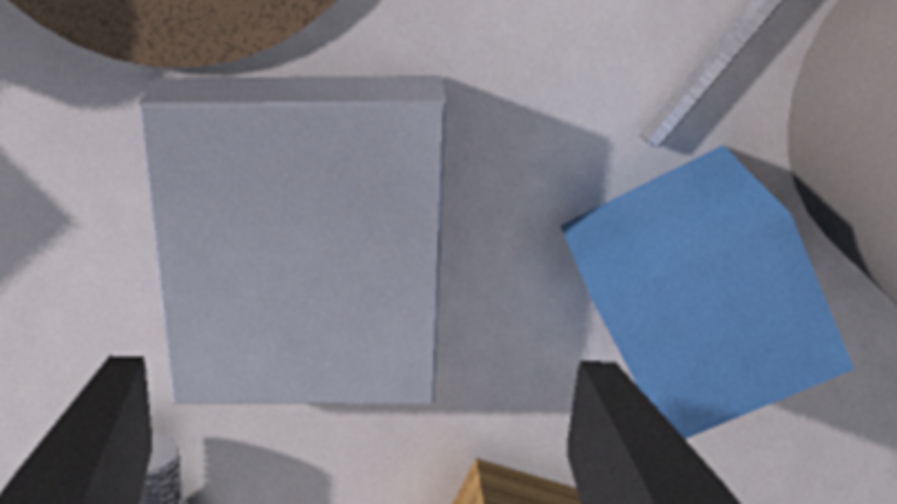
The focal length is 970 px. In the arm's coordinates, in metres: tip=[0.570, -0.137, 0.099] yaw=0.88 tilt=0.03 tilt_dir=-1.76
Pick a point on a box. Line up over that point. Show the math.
Box: pixel (297, 235)
Spot straight below the gripper: (362, 226)
Gap right in the picture ~ -0.014 m
Gap up in the picture ~ -0.003 m
Picture right, in the arm's axes = (cos(yaw), sin(yaw)) = (cos(0.88), sin(0.88)) = (0.637, 0.771)
Picture up, in the arm's axes = (-sin(yaw), cos(yaw)) = (-0.771, 0.637)
Move = gap right * picture right + gap up * picture up = -0.014 * (0.637, 0.771) + (-0.003) * (-0.771, 0.637) = (-0.007, -0.013) m
Goal = tip + move = (0.570, -0.137) + (-0.007, -0.013) = (0.563, -0.150) m
Distance to move = sqrt((-0.007)**2 + (-0.013)**2) = 0.015 m
Lined up before the move (within 0.02 m)? 0.015 < 0.02, so yes
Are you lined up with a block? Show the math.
Block: pixel (708, 292)
Spot straight below the gripper: (362, 226)
Gap right in the picture ~ 0.068 m
Gap up in the picture ~ -0.004 m
Picture right, in the arm's axes = (cos(yaw), sin(yaw)) = (cos(0.88), sin(0.88)) = (0.637, 0.771)
Picture up, in the arm's axes = (-sin(yaw), cos(yaw)) = (-0.771, 0.637)
Move = gap right * picture right + gap up * picture up = 0.068 * (0.637, 0.771) + (-0.004) * (-0.771, 0.637) = (0.046, 0.050) m
Goal = tip + move = (0.570, -0.137) + (0.046, 0.050) = (0.616, -0.087) m
Distance to move = sqrt(0.046**2 + 0.050**2) = 0.068 m
Lined up (within 0.02 m)? 0.068 >= 0.02, so no
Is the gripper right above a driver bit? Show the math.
Driver bit: pixel (750, 21)
Spot straight below the gripper: (362, 226)
Gap right in the picture ~ 0.079 m
Gap up in the picture ~ 0.041 m
Picture right, in the arm's axes = (cos(yaw), sin(yaw)) = (cos(0.88), sin(0.88)) = (0.637, 0.771)
Picture up, in the arm's axes = (-sin(yaw), cos(yaw)) = (-0.771, 0.637)
Move = gap right * picture right + gap up * picture up = 0.079 * (0.637, 0.771) + 0.041 * (-0.771, 0.637) = (0.019, 0.087) m
Goal = tip + move = (0.570, -0.137) + (0.019, 0.087) = (0.589, -0.050) m
Distance to move = sqrt(0.019**2 + 0.087**2) = 0.089 m
Lined up (within 0.02 m)? 0.089 >= 0.02, so no
